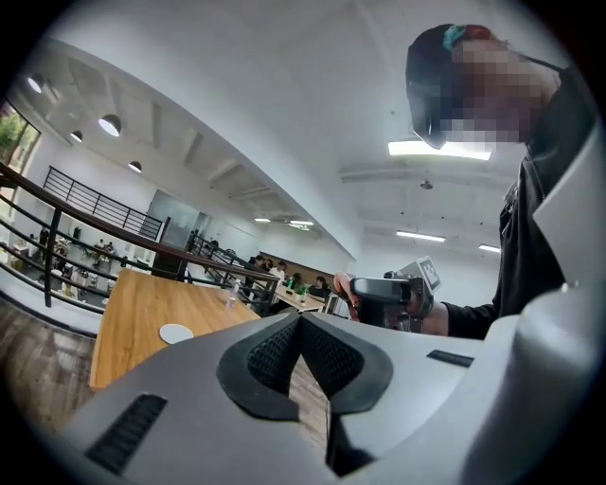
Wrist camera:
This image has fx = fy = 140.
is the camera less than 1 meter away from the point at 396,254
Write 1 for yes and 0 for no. 0
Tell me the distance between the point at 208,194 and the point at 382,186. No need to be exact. 5.1 meters
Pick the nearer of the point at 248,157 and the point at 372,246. the point at 248,157
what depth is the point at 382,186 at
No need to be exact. 2.0 meters
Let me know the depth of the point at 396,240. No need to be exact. 3.1 meters
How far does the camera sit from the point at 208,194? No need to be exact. 4.4 meters
